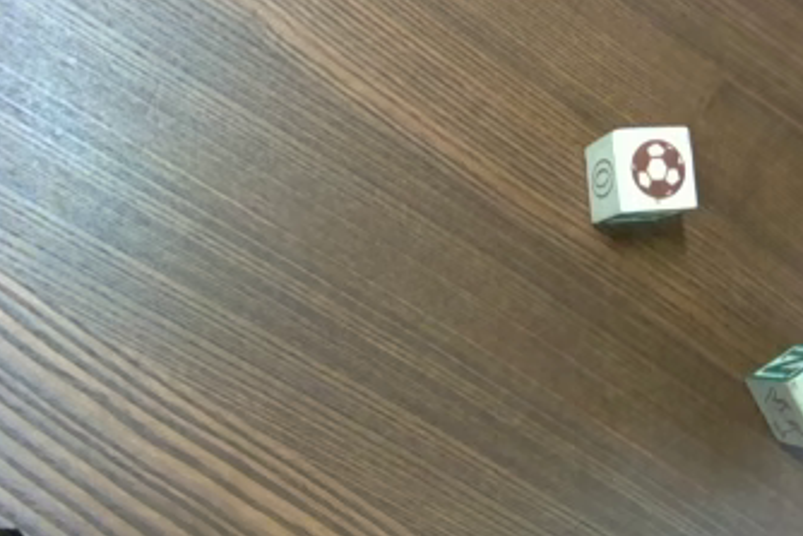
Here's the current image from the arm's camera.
> To be horizontally centred in the wrist-camera photo, does the soccer-ball cube at 643,188 need to move right or left?
left
> Is the soccer-ball cube at 643,188 under 3 in across?
yes
